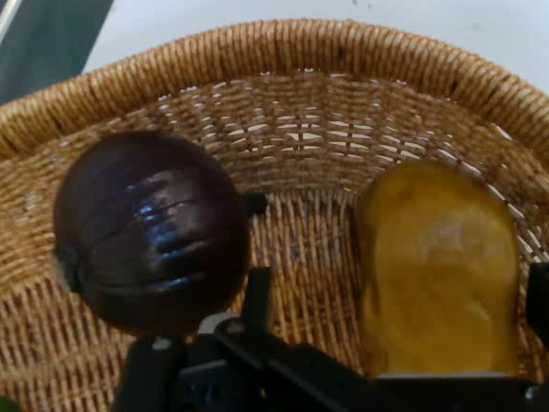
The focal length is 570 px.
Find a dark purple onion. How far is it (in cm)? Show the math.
Location: (150, 232)
Edge pixels: (54, 232), (248, 232)
Size in the image = 248 − 54 = 194 px
True size ≈ 6.8 cm
Depth = focal length × true size ÷ size in the image = 570 × 6.8 ÷ 194 = 20.0 cm
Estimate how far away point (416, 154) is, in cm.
23.1
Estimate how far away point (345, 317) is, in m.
0.24
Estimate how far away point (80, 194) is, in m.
0.20
